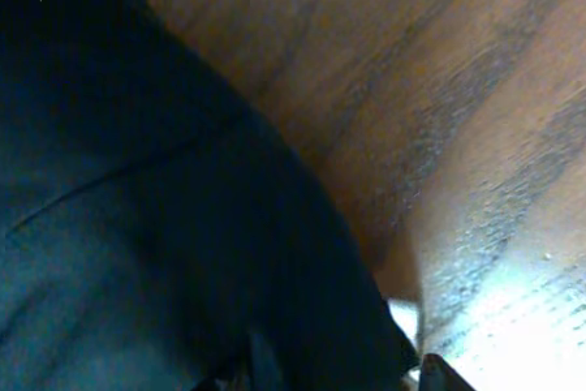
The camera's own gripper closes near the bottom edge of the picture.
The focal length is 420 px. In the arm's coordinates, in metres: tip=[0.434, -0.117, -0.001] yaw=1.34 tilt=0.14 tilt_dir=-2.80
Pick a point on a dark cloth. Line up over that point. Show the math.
Dark cloth: pixel (137, 243)
Where the gripper would land: (335, 377)
Offset right in the image ≈ -0.044 m
Offset up in the image ≈ 0.032 m
Image right, in the arm's axes = (cos(yaw), sin(yaw)) = (cos(1.34), sin(1.34)) = (0.229, 0.973)
Image up, in the arm's axes = (-sin(yaw), cos(yaw)) = (-0.973, 0.229)
Move = offset right × image right + offset up × image up = -0.044 × (0.229, 0.973) + 0.032 × (-0.973, 0.229) = (-0.041, -0.035) m
Goal = tip + move = (0.434, -0.117) + (-0.041, -0.035) = (0.393, -0.152) m
Length of the move = √((-0.041)² + (-0.035)²) = 0.054 m
Lined up already (within 0.02 m)? 0.054 ≥ 0.02, so no
